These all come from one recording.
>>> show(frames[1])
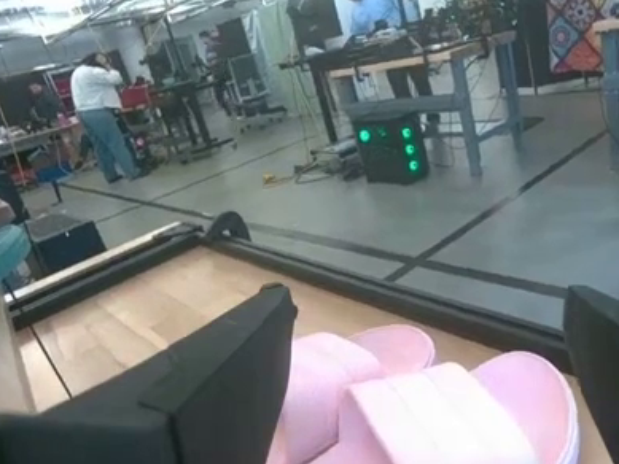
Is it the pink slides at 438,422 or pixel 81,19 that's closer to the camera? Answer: the pink slides at 438,422
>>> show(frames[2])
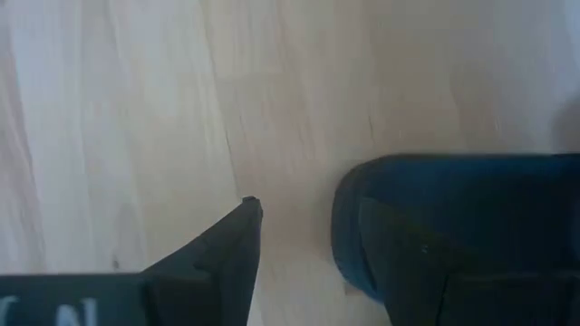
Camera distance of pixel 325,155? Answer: 0.5 feet
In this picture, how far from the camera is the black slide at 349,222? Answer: 0.5 feet
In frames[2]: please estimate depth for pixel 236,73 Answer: 0.5 feet
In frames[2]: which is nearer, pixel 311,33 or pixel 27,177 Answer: pixel 27,177
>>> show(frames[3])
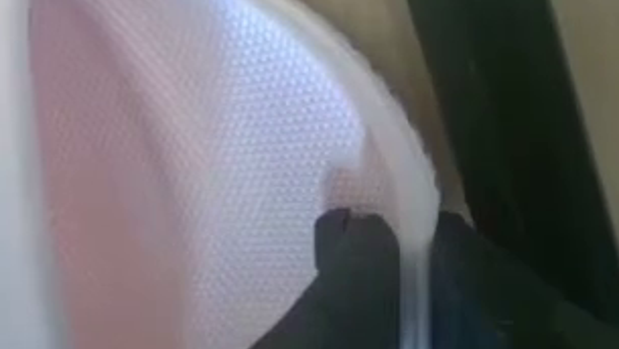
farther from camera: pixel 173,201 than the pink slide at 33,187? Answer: yes
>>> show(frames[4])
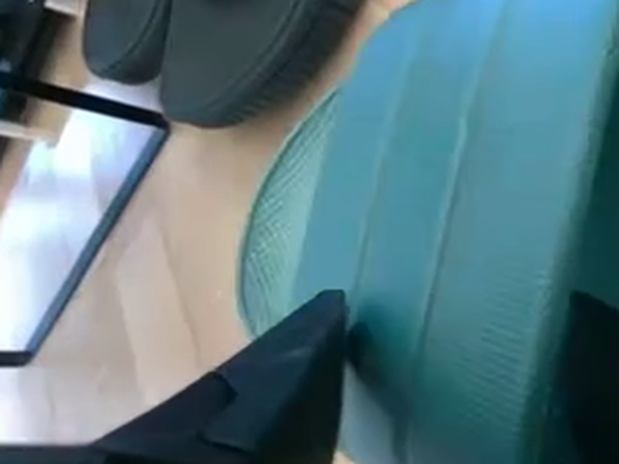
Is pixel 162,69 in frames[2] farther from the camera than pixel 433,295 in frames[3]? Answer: yes
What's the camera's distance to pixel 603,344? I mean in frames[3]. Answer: 0.2 feet
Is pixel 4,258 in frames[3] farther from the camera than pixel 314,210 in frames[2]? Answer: no
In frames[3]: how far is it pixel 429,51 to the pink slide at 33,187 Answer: 0.2 feet
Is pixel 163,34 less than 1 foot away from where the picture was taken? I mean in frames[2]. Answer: yes
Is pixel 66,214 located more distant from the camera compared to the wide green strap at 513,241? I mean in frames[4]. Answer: yes
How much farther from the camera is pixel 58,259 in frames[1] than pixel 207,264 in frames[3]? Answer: 7.2 feet
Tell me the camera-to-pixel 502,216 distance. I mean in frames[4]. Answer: 0.3 feet
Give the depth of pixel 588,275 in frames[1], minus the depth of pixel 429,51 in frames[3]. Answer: 6.0 feet
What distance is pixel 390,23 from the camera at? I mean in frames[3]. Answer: 0.4 feet
